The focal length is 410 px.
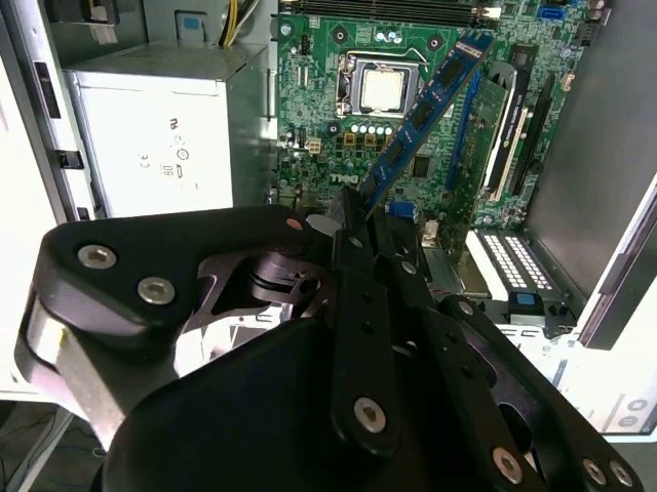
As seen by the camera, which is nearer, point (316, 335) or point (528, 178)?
point (316, 335)

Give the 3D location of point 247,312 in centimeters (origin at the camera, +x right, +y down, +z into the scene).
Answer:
(-2.1, 1.8, 10.9)

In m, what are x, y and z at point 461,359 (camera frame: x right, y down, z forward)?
(0.029, 0.025, 0.087)

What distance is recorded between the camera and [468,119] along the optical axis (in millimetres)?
329

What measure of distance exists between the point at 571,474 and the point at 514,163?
33.9 cm

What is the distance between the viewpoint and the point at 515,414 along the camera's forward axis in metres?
0.095

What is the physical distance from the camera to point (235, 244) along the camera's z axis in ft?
0.312

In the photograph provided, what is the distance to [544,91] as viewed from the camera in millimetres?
331

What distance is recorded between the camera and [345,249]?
4.60 inches

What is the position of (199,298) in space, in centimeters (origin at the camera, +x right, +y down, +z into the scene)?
(-2.9, 1.3, 9.3)

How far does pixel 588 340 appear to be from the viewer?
0.274m

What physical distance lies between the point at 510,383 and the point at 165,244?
0.086 m

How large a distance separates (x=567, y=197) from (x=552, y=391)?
29.0 cm

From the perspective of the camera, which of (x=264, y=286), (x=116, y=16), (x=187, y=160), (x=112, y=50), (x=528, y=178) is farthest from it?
(x=528, y=178)

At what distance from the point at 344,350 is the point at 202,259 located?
0.117 ft

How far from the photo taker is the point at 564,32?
0.311 meters

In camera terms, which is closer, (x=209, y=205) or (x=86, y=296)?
(x=86, y=296)

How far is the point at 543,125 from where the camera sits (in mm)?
348

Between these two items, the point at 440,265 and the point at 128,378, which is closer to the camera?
the point at 128,378

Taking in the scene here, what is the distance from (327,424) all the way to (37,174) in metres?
0.231

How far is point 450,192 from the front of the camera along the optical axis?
1.248 ft

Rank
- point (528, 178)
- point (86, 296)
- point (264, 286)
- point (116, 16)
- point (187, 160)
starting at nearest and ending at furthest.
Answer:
point (86, 296) < point (264, 286) < point (116, 16) < point (187, 160) < point (528, 178)

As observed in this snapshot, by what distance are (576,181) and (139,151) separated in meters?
0.320
